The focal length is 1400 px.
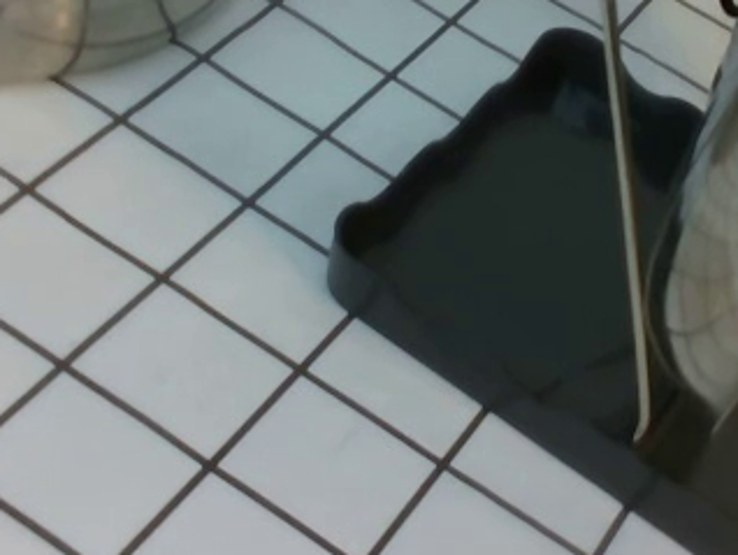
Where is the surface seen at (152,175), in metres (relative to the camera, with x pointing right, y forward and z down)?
(-0.066, 0.439, -0.031)

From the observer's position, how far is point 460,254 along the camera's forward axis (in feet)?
1.449

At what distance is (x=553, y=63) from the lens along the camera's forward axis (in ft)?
1.605

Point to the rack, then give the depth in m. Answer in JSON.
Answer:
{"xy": [490, 249], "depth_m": 0.445}

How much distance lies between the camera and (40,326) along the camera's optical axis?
398 mm

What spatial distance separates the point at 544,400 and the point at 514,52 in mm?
169

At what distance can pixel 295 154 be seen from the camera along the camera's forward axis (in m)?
0.457

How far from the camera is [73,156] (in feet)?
1.437

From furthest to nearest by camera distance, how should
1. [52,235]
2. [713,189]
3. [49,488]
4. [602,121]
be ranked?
1. [602,121]
2. [52,235]
3. [49,488]
4. [713,189]

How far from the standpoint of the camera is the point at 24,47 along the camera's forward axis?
0.437 m

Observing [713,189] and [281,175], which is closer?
[713,189]

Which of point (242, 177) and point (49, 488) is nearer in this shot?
point (49, 488)

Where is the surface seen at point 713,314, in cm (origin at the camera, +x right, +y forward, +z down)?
(7.4, 29.6, 0.8)

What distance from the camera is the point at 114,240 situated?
421 mm

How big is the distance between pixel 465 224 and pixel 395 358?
61 millimetres

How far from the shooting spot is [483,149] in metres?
0.470

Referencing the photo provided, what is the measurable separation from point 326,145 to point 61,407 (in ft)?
0.425
